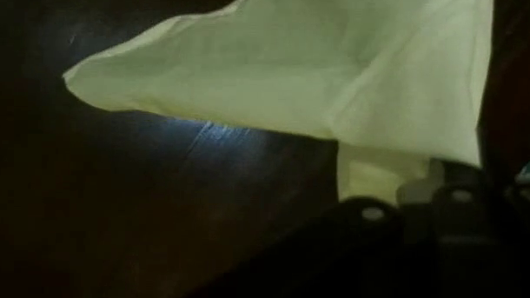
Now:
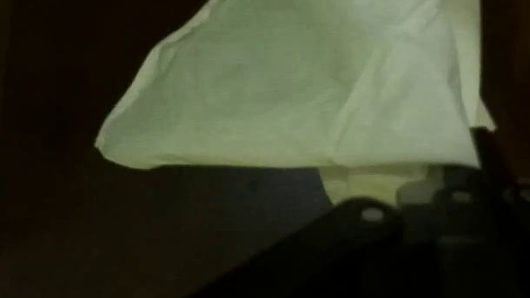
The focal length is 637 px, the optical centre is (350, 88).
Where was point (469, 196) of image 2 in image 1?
on the gripper
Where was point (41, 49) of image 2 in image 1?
out of view
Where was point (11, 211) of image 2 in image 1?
out of view
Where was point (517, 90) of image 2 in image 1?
out of view
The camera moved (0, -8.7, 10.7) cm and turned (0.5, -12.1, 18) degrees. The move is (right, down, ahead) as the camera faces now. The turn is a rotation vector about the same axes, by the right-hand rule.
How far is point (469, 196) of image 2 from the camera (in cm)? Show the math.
Same point in image 1: it moves with the camera, so can't triangulate
Estimated depth ≈ 12.7 cm
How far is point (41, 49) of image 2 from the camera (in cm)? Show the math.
Same point in image 1: out of view, so can't triangulate
Estimated depth ≈ 32.6 cm
